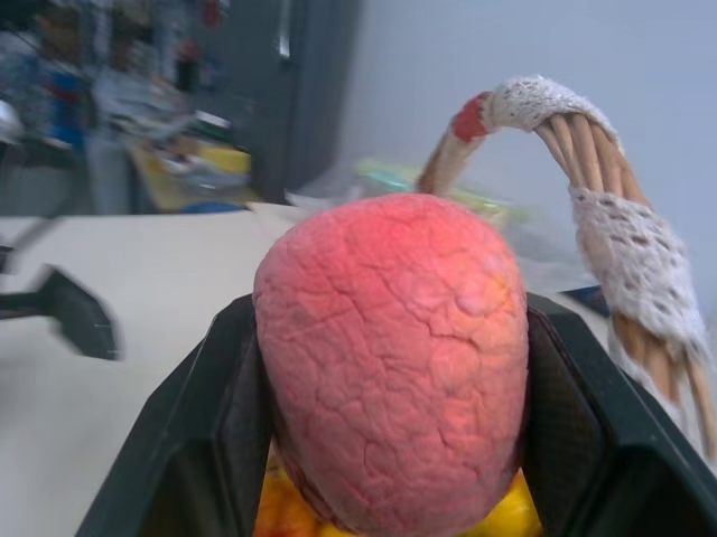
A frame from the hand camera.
Checking the spot at (513, 347) against the spot at (645, 226), the one with less depth is the spot at (513, 347).
The segment joining the spot at (543, 451) and the spot at (389, 394) has a length of 1.1 in.
From the viewpoint of this photo, the spot at (530, 439) is 2.8 in away.
A straight line from the spot at (530, 439) to the spot at (394, 291) would be 1.3 in long.
The distance separating the spot at (528, 391) and the spot at (513, 347) is roughly 0.4 in.
Seen from the camera, the spot at (543, 451) lies at a depth of 2.6 in.
The camera depth at the spot at (528, 391) is 2.8 in.
